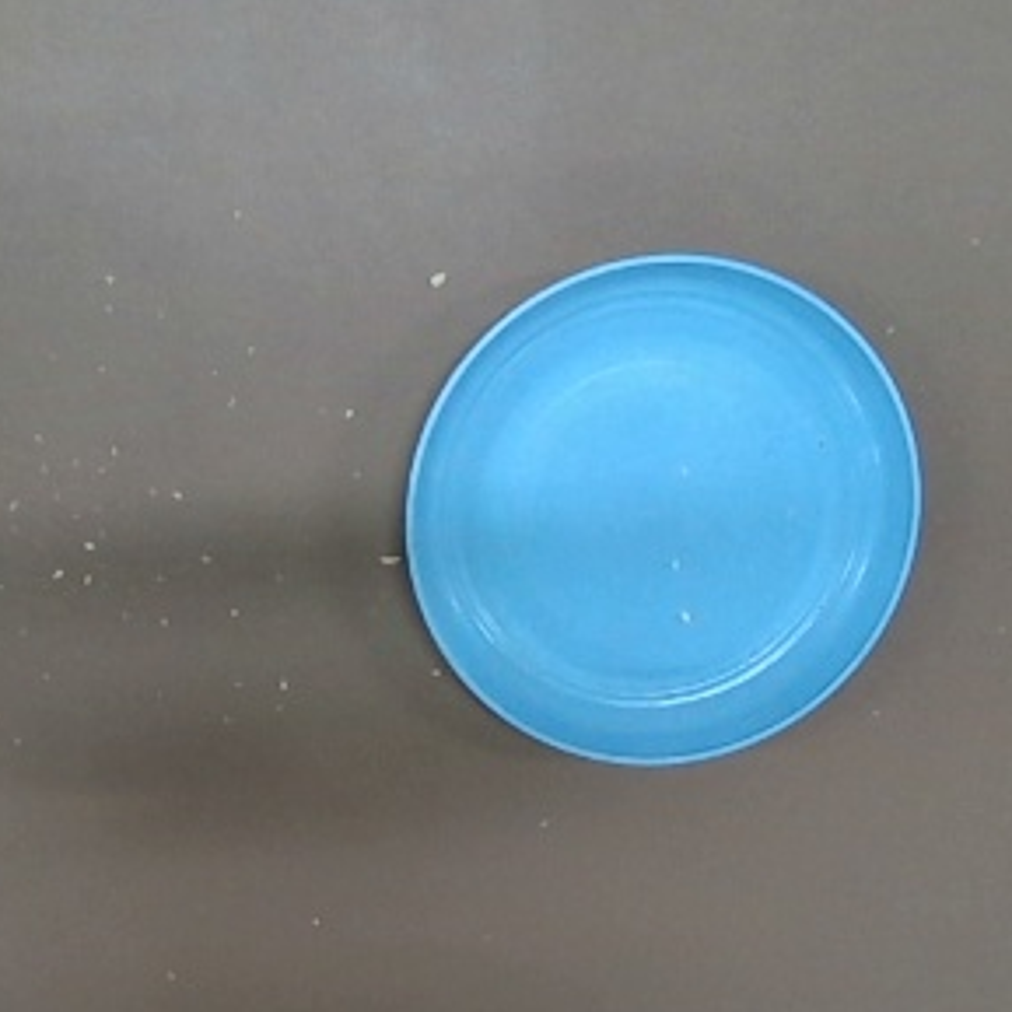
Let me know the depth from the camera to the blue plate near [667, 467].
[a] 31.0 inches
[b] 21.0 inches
[b]

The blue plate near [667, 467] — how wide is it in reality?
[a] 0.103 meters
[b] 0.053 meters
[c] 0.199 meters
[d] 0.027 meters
[c]

